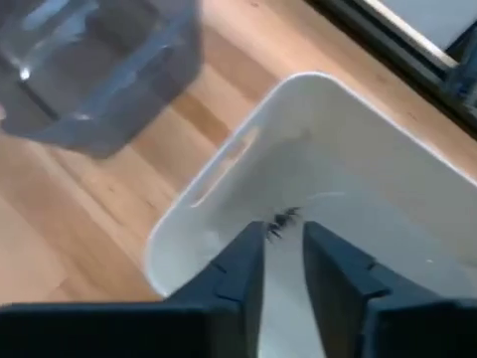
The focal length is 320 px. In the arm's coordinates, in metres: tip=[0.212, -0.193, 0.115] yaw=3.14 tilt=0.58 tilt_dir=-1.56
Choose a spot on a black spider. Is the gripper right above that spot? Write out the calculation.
Black spider: at (281, 221)
Going straight down, the gripper lands at: (271, 242)
Gap right in the picture ≈ 0.008 m
Gap up in the picture ≈ 0.015 m
Picture right, in the arm's axes = (cos(yaw), sin(yaw)) = (cos(3.14), sin(3.14)) = (-1.000, 0.002)
Picture up, in the arm's axes = (-sin(yaw), cos(yaw)) = (-0.002, -1.000)
Move = gap right × picture right + gap up × picture up = 0.008 × (-1.000, 0.002) + 0.015 × (-0.002, -1.000) = (-0.008, -0.015) m
Target = tip + move = (0.212, -0.193) + (-0.008, -0.015) = (0.204, -0.208) m
Length of the move = √((-0.008)² + (-0.015)²) = 0.017 m
Lined up (within 0.02 m)? 0.017 < 0.02, so yes
